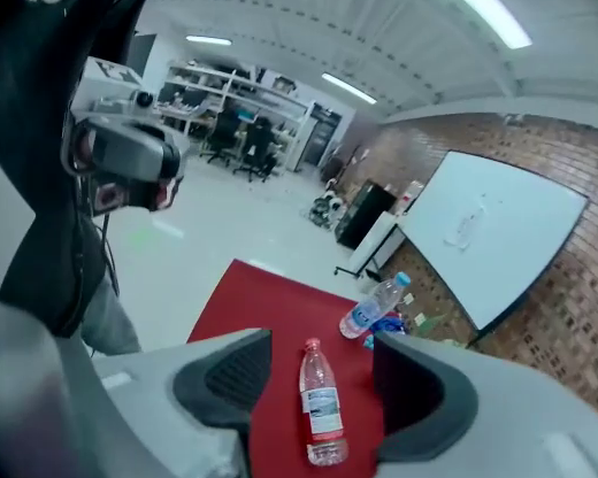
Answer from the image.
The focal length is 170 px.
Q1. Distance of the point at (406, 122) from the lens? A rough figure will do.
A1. About 2.7m.

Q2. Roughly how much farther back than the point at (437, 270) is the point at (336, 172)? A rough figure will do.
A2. About 4.6m.

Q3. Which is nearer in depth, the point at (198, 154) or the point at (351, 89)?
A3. The point at (351, 89).

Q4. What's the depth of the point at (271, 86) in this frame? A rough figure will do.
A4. About 3.3m.

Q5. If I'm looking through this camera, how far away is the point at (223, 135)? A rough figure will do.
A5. About 3.5m.

